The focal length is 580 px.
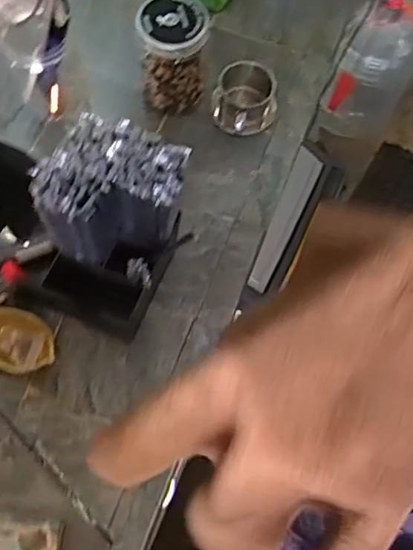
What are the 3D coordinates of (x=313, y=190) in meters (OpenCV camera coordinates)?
(0.216, -0.171, 1.179)

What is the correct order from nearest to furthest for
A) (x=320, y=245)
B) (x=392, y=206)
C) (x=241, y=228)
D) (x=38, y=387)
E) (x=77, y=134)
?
(x=320, y=245)
(x=77, y=134)
(x=38, y=387)
(x=241, y=228)
(x=392, y=206)

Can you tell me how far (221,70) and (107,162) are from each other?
356 mm

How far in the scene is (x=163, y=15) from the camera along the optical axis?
726 millimetres

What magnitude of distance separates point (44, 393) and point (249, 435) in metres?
0.445

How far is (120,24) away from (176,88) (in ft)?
0.809

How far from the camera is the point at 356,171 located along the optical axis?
7.099 ft

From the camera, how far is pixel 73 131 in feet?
1.790

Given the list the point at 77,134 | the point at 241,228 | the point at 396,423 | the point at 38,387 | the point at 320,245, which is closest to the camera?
the point at 396,423

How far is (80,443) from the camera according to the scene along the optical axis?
2.166ft

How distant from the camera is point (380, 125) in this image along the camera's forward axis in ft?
6.937

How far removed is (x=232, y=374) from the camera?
0.281 meters

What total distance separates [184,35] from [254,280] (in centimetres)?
46.7

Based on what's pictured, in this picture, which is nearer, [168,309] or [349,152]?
[168,309]

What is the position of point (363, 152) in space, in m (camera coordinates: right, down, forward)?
(0.574, -0.448, 2.141)

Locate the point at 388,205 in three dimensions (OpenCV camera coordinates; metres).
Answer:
(0.632, -0.239, 2.030)

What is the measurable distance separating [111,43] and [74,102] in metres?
0.174

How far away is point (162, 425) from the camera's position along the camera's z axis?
1.063 ft

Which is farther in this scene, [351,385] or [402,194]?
[402,194]

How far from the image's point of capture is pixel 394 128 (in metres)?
2.126

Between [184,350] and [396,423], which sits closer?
[396,423]

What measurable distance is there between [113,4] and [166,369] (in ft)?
2.002

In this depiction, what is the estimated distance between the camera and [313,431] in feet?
0.905
